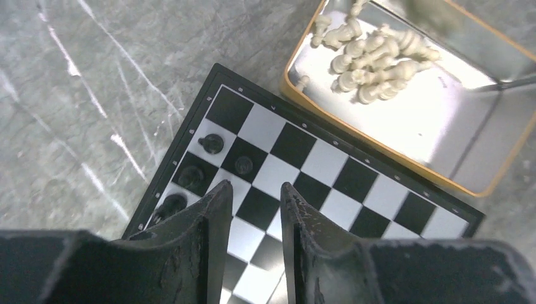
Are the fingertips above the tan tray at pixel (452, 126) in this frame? no
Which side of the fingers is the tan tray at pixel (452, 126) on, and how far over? right: 18.2 cm
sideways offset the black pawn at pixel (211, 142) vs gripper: left: 4.2 cm
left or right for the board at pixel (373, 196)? right
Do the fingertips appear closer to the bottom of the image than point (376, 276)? no
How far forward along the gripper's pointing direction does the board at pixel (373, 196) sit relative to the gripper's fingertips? 4.5 cm
